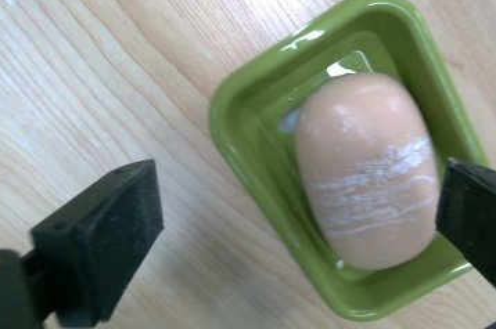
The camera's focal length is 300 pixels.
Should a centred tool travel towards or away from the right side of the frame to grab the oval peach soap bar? Towards.
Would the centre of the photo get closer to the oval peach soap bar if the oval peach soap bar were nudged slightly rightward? No.
